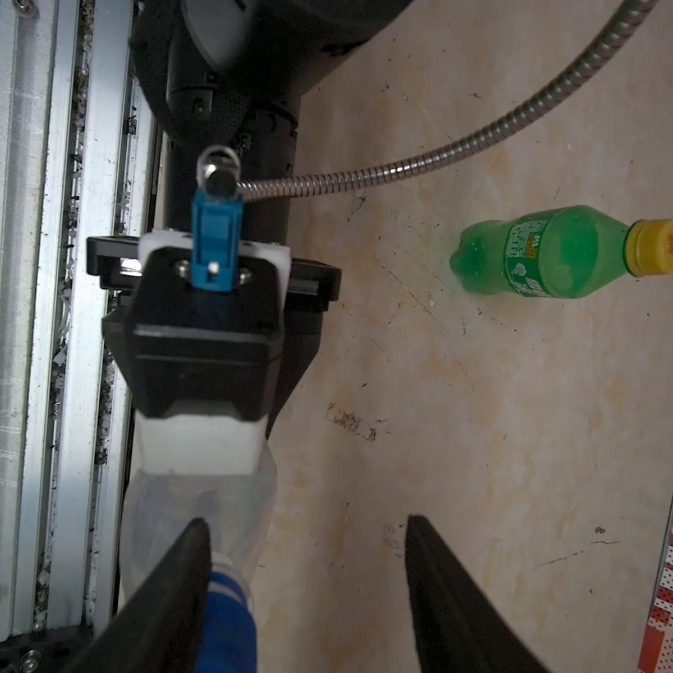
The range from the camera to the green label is 0.278 m.
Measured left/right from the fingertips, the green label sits 0.156 m right.
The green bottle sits 0.255 m from the gripper's fingertips.
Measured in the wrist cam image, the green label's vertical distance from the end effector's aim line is 0.023 m up.
